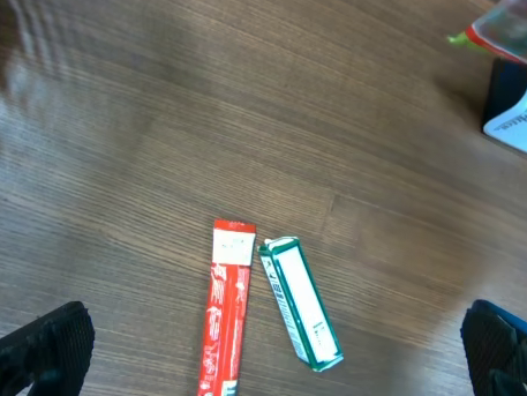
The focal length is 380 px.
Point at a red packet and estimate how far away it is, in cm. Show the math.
Position in the image: (234, 234)
Endpoints: (207, 307), (245, 311)
Size in the image = √((245 − 207)² + (311 − 307)²) = 38 px
True size ≈ 2.8 cm
Depth = focal length × true size ÷ size in the image = 380 × 2.8 ÷ 38 = 28.0 cm
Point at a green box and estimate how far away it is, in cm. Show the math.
Position in the image: (314, 337)
Endpoints: (275, 240), (325, 369)
Size in the image = √((325 − 275)² + (369 − 240)²) = 138 px
True size ≈ 9.9 cm
Depth = focal length × true size ÷ size in the image = 380 × 9.9 ÷ 138 = 27.3 cm
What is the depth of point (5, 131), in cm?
26.2
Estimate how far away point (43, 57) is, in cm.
27.6
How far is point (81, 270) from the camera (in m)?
0.262
